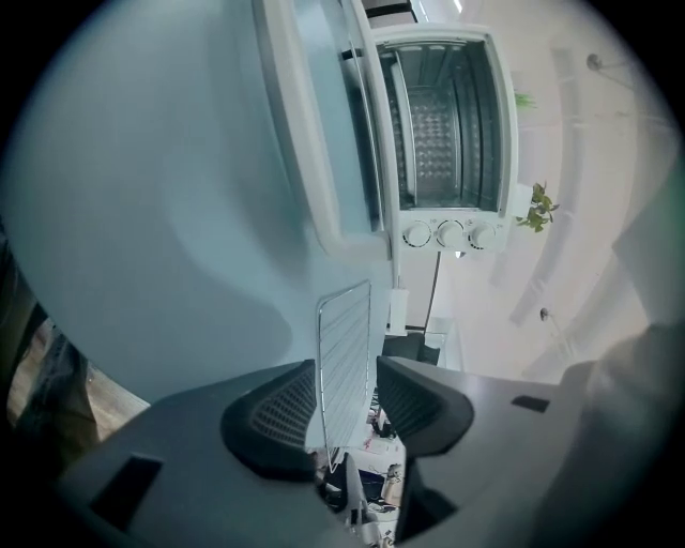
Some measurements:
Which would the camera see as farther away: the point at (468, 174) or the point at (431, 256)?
I think the point at (431, 256).

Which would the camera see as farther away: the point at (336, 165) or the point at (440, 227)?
I think the point at (440, 227).

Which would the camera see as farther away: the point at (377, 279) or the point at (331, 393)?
I think the point at (377, 279).

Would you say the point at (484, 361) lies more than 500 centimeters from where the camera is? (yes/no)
no

